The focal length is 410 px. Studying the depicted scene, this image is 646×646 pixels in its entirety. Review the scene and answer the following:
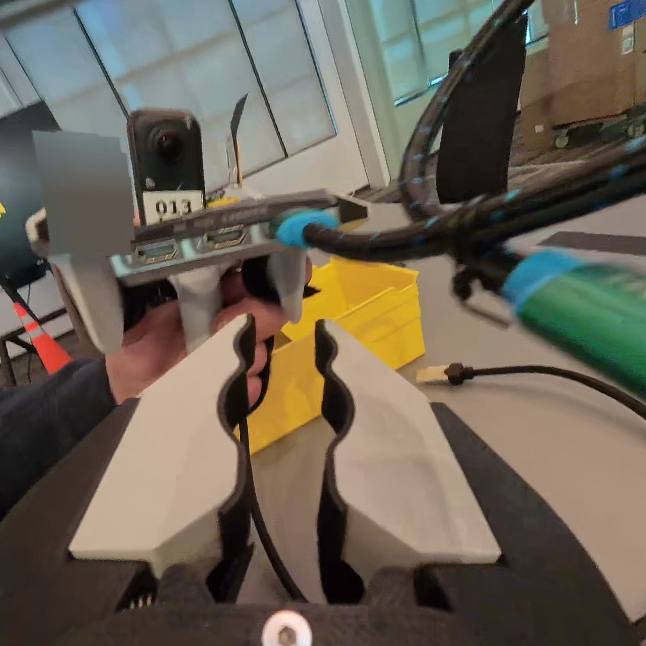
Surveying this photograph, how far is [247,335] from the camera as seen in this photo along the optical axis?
0.396 feet

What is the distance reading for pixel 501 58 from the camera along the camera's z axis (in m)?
1.148

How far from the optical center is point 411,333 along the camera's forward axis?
0.473 meters

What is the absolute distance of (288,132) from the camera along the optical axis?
17.147ft

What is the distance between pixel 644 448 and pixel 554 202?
1.053 ft

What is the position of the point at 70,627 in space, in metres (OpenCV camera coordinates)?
(-0.033, 0.040, 0.047)

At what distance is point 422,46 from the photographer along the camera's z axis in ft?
17.270

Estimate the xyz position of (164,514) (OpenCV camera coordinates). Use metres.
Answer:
(-0.027, 0.033, 0.063)

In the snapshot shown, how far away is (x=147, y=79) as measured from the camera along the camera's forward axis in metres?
4.504

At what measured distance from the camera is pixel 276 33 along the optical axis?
16.099 ft

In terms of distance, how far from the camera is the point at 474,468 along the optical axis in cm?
7.9

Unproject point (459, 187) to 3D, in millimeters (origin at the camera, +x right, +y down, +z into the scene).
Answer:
(423, -417, 1386)

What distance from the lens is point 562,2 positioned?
342.1cm
